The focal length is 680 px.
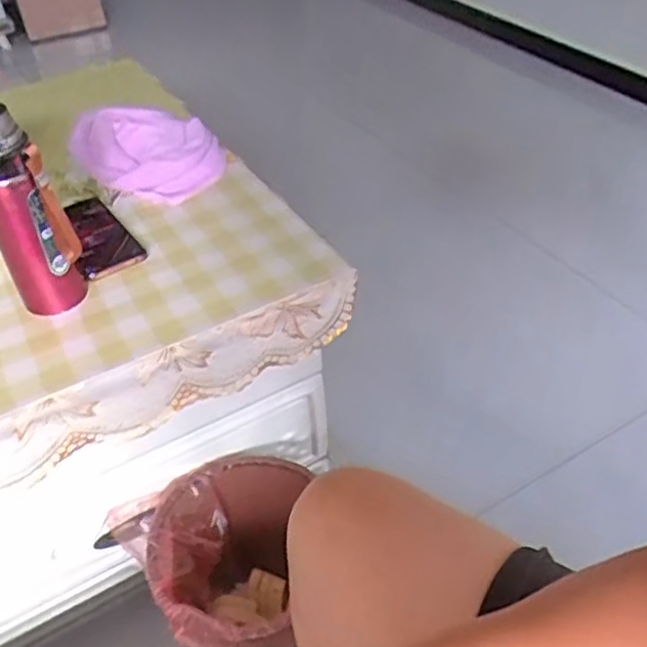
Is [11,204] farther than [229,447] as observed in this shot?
No

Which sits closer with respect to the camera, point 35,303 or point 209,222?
point 35,303

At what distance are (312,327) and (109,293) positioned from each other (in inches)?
9.16

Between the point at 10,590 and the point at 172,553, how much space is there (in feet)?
0.757

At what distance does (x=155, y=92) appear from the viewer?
1.136 meters

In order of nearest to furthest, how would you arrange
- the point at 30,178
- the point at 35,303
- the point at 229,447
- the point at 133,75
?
the point at 30,178, the point at 35,303, the point at 229,447, the point at 133,75

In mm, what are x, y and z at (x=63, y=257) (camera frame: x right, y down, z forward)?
(-268, -68, 699)

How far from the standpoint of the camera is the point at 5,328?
72.2cm

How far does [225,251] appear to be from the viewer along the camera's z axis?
31.97 inches

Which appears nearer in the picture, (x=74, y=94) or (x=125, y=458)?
(x=125, y=458)

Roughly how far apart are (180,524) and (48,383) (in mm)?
274

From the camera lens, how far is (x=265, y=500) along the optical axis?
88.0 cm

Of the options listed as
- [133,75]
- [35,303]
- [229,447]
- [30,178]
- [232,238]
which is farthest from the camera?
[133,75]

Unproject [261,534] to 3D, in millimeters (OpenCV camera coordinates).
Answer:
(-83, 282, 902)

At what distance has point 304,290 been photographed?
2.489 ft

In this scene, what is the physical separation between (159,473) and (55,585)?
187mm

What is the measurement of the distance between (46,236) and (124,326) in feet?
0.390

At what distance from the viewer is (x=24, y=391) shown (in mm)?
642

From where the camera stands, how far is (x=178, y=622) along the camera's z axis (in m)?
0.712

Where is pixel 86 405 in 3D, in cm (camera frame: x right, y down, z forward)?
(-23.9, 8.3, 68.0)

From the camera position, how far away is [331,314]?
0.792 meters

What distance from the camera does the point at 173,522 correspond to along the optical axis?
0.817 m

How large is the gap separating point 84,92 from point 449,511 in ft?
3.399
